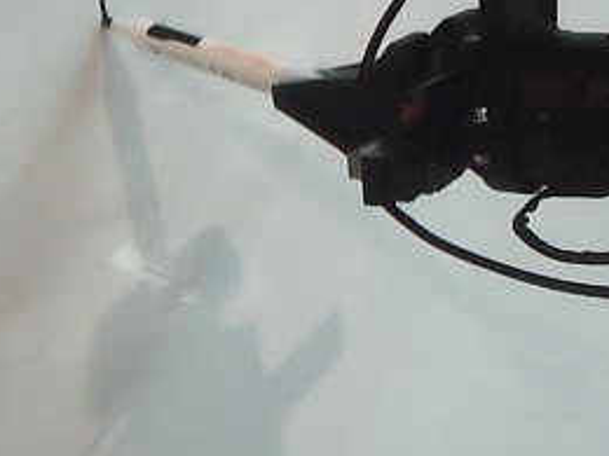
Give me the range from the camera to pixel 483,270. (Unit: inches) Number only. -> 26.2
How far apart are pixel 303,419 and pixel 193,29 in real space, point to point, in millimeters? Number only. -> 233
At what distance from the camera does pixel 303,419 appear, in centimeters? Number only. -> 61.2
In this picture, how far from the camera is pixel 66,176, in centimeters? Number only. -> 50.7
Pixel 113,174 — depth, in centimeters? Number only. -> 51.9
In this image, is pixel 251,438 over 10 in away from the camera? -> yes
